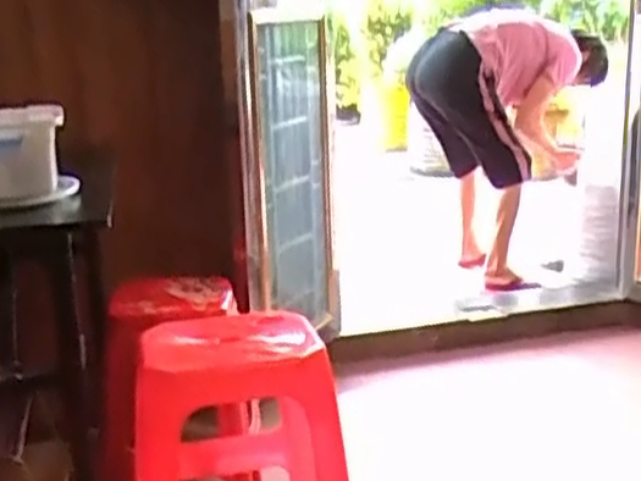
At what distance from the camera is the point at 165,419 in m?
1.55

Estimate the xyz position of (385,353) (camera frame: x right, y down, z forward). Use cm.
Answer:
(19.4, 33.8, 268.5)

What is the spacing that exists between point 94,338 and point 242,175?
0.62 m

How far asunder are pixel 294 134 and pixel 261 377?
98.2 centimetres

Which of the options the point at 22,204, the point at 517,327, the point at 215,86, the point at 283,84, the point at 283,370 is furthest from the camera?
the point at 517,327

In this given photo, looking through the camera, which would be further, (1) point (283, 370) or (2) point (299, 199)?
(2) point (299, 199)

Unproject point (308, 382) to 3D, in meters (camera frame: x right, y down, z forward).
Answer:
(-0.021, 0.249, 1.569)

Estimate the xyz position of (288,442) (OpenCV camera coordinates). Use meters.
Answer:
(-0.066, 0.421, 1.870)

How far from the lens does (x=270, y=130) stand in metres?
2.29

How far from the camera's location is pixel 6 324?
4.577ft

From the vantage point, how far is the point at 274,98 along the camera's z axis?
2.26 meters

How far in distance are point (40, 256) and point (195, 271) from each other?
0.87 m

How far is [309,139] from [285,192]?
0.17 meters

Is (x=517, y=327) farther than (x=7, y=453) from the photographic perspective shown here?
Yes

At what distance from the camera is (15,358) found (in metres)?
1.39

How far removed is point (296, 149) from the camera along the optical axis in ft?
7.91

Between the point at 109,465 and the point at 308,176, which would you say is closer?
the point at 109,465

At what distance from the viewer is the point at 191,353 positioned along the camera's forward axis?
1.57 metres

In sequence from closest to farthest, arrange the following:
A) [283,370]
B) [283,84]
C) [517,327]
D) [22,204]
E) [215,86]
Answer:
[22,204] → [283,370] → [215,86] → [283,84] → [517,327]

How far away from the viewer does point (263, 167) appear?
7.573 ft

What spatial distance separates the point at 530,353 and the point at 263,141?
44.04 inches

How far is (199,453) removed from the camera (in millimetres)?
1812

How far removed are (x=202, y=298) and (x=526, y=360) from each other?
49.47 inches
